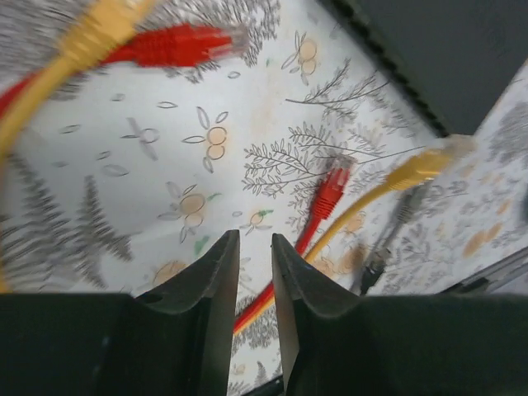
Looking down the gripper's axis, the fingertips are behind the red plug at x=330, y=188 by 5 centimetres.
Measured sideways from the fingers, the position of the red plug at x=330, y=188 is 5 centimetres to the right.
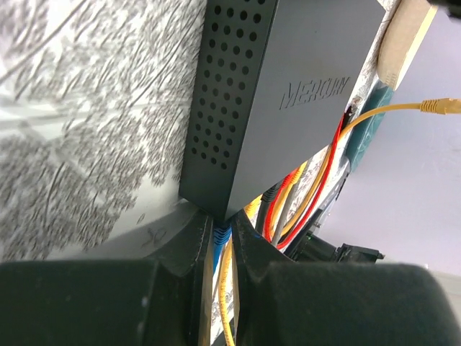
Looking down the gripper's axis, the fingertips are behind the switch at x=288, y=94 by 2 centimetres.
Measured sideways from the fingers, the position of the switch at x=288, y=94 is 3 centimetres to the right.
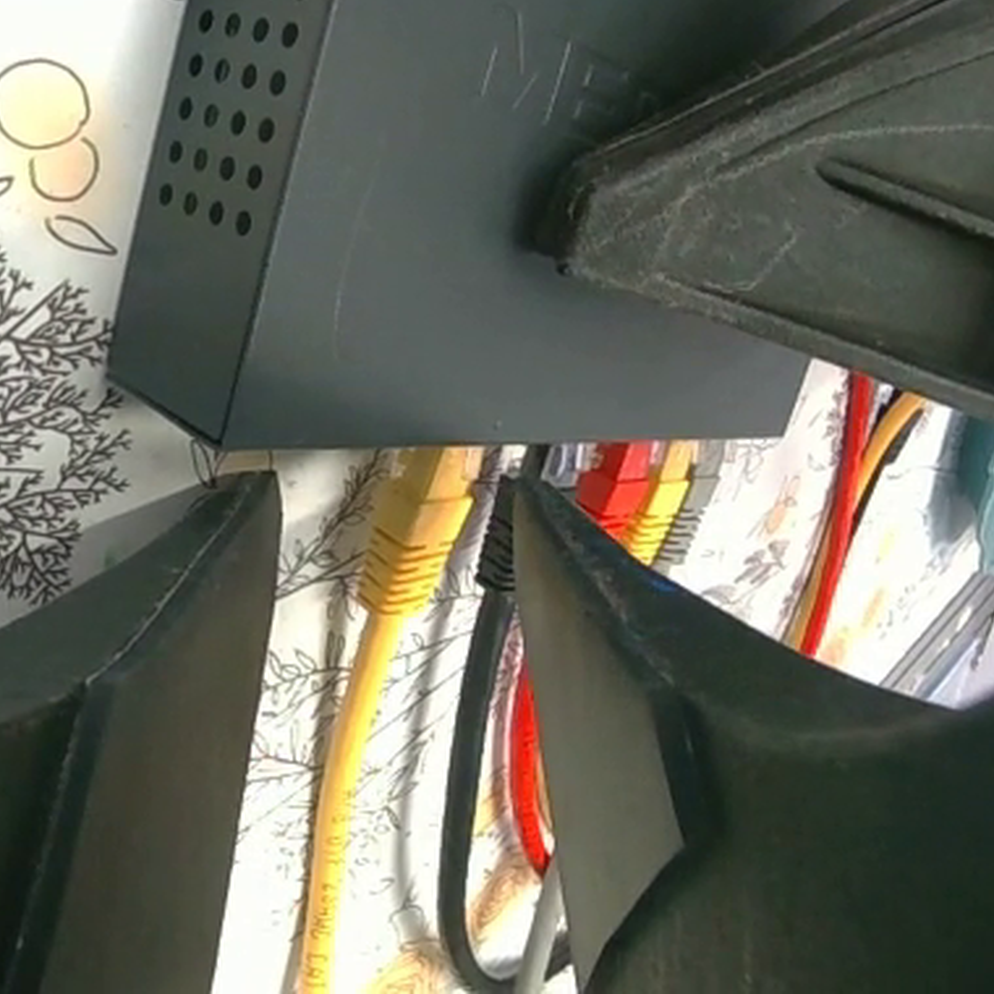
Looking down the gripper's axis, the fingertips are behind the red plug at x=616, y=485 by 4 centimetres.
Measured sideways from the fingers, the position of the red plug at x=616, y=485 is 5 centimetres to the right.
